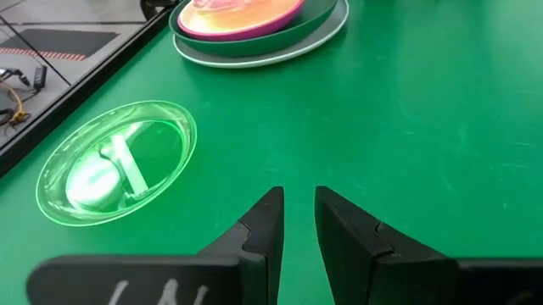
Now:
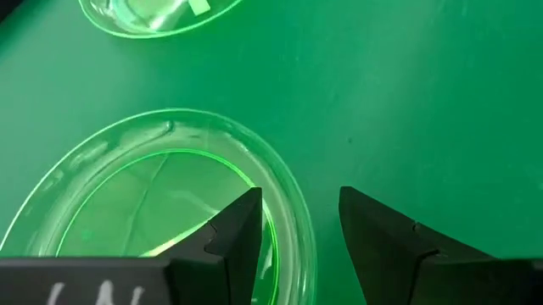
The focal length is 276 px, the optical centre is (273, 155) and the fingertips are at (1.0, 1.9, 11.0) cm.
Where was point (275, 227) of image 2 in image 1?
out of view
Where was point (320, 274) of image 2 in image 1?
out of view
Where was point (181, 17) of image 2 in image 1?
[125, 200]
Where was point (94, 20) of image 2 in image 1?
[51, 216]
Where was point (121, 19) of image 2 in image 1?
[76, 209]
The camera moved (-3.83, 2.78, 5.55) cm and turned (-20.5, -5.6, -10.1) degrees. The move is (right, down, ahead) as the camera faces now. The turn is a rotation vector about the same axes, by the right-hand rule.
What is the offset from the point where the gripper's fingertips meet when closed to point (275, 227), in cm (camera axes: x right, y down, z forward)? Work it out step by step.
In image 1: out of view, so can't triangulate
Depth by eye ≈ 12.8 cm
Right of the camera = (x - centre x) · depth / focal length = (275 - 273) · 12.8 / 276 = 0.1 cm
Down from the camera = (y - centre y) · depth / focal length = (227 - 155) · 12.8 / 276 = 3.3 cm
From the fingertips = (right, down, depth) - fingertips = (0.1, 3.3, 12.8) - (1.0, 1.9, 11.0) = (-0.9, 1.4, 1.8) cm
If I closed now, would that point be between the fingertips? no
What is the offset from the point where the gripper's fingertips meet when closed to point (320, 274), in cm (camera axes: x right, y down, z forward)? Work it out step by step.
In image 1: out of view, so can't triangulate
Depth by eye ≈ 11.9 cm
Right of the camera = (x - centre x) · depth / focal length = (320 - 273) · 11.9 / 276 = 2.0 cm
Down from the camera = (y - centre y) · depth / focal length = (274 - 155) · 11.9 / 276 = 5.1 cm
From the fingertips = (right, down, depth) - fingertips = (2.0, 5.1, 11.9) - (1.0, 1.9, 11.0) = (1.0, 3.2, 0.9) cm
If I closed now, would that point be between the fingertips? no
